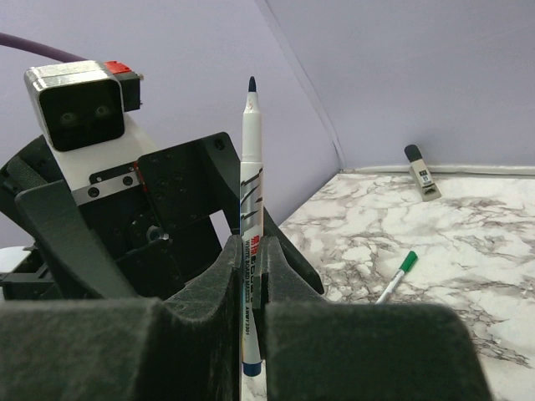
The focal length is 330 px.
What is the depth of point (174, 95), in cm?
67.8
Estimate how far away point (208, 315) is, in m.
0.07
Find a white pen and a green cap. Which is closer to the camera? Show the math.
White pen: at (251, 209), depth ≈ 14.2 cm
Green cap: at (408, 261), depth ≈ 50.1 cm
Depths: 14.2 < 50.1
Answer: white pen
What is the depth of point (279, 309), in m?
0.04
